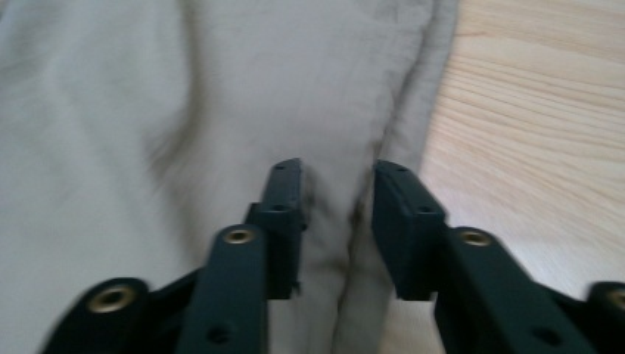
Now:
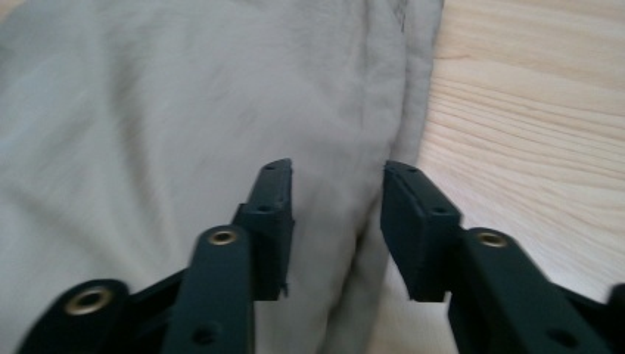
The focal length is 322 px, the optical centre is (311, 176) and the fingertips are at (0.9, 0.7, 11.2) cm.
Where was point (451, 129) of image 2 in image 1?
[468, 104]
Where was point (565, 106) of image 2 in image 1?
[585, 83]
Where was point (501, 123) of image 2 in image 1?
[520, 99]
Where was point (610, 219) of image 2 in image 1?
out of view
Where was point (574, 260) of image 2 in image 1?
[598, 234]
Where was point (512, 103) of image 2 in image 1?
[530, 80]
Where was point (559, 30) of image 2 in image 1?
[578, 7]
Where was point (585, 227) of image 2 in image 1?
[609, 202]
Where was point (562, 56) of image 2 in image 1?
[581, 33]
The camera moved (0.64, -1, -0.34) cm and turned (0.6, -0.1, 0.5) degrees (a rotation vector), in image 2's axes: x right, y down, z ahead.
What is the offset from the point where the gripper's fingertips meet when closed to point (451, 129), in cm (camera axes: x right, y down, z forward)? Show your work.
In image 1: (468, 104)
Lens distortion: small
Without the rotation = (468, 104) rotated by (-0.6, 0.1, -0.5) degrees = (468, 106)
Shift in y = 106 - 129 = -23 px
Pixels from centre = 106 - 176 = -70 px
Depth = (focal length * move down - pixels from centre * move ahead) / shift = (322 * (-1) - (-70) * (-0.34)) / (-23) = (-322 - 23.8) / (-23) = -345.8 / (-23) = 15.0 cm
Right of the camera = (x - centre x) * depth / focal length = (451 - 311) * 15.0 / 322 = 6.5 cm
Down from the camera = (y - centre y) * depth / focal length = (129 - 176) * 15.0 / 322 = -2.2 cm
Offset = (right, down, depth) - fingertips = (6.5, -2.2, 15.0) - (0.9, 0.7, 11.2) = (5.6, -2.9, 3.8) cm
Between the fingers? no
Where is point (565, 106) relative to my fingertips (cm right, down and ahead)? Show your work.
In image 1: (585, 83)
Lens distortion: small
Without the rotation = (585, 83) rotated by (-0.6, 0.1, -0.5) degrees = (584, 84)
Shift in y = 84 - 106 = -22 px
Pixels from centre = 84 - 176 = -92 px
Depth = (focal length * move down - pixels from centre * move ahead) / shift = (322 * (-1) - (-92) * (-0.34)) / (-22) = (-322 - 31.28) / (-22) = -353.28 / (-22) = 16.1 cm
Right of the camera ~ 12.9 cm
Down from the camera ~ -3.5 cm
Offset = (right, down, depth) - fingertips = (12.9, -3.5, 16.1) - (0.9, 0.7, 11.2) = (12.0, -4.2, 4.9) cm
Between the fingers? no
